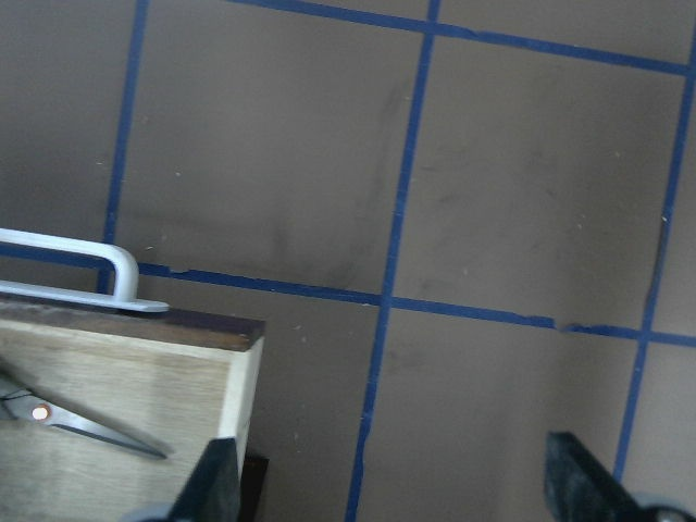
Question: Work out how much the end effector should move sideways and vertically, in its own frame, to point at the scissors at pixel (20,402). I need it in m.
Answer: Aligning the claw with the scissors at pixel (20,402) in gripper coordinates takes 0.221 meters to the left and 0.045 meters down.

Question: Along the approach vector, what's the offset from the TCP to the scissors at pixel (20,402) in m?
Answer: In the gripper's forward direction, the gap from the tips to the scissors at pixel (20,402) measures 0.153 meters.

